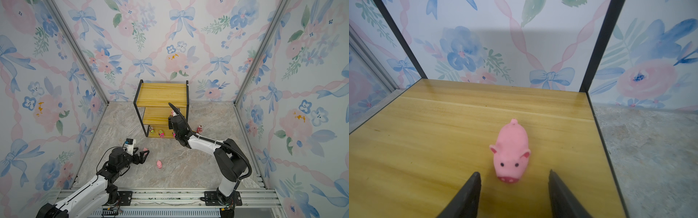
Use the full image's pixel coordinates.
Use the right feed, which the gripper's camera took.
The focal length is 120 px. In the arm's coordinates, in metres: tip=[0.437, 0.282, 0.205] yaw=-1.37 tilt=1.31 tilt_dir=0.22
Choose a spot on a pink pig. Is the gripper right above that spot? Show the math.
Pink pig: at (511, 152)
Spot straight below the gripper: (512, 178)
Offset right in the picture ≈ 0.000 m
Offset up in the picture ≈ 0.013 m
Picture right, in the arm's axes = (cos(yaw), sin(yaw)) = (cos(-1.37), sin(-1.37)) = (0.199, -0.980)
Picture up, in the arm's axes = (-sin(yaw), cos(yaw)) = (0.980, 0.199)
Move = offset right × picture right + offset up × picture up = 0.000 × (0.199, -0.980) + 0.013 × (0.980, 0.199) = (0.013, 0.003) m
Goal = tip + move = (0.437, 0.282) + (0.013, 0.003) = (0.450, 0.285) m
Distance to move = √(0.013² + 0.003²) = 0.013 m
Lined up (within 0.02 m)? 0.013 < 0.02, so yes
